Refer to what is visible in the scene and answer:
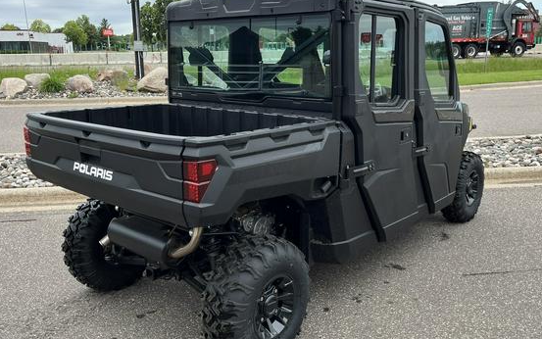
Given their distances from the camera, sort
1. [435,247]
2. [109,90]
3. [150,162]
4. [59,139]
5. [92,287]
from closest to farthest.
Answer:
[150,162], [59,139], [92,287], [435,247], [109,90]

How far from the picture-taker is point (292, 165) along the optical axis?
304 centimetres

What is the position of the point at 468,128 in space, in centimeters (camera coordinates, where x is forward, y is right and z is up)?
(519, 191, 39)

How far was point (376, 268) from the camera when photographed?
4368mm

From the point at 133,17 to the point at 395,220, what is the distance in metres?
16.0

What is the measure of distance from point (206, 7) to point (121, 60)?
39705mm

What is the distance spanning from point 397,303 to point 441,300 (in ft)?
1.09

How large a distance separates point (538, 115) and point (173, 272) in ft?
35.4

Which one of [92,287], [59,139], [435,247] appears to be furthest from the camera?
[435,247]

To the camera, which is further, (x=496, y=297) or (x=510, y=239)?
(x=510, y=239)

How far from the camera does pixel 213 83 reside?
14.3 feet

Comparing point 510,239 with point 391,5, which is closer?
point 391,5

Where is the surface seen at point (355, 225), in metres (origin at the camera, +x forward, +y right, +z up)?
(3.69, 0.59, -0.39)

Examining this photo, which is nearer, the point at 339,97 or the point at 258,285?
the point at 258,285

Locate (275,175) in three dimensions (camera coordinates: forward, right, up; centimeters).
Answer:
(295, 3, -4)

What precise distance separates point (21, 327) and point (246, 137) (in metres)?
2.05

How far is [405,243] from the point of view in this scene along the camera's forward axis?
4926 mm

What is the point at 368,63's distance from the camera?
147 inches

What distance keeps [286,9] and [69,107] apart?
37.0ft

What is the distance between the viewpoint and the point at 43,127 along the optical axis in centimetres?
343

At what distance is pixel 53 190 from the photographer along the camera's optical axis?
621 centimetres

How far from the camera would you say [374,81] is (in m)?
3.82

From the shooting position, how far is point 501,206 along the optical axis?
5982 mm
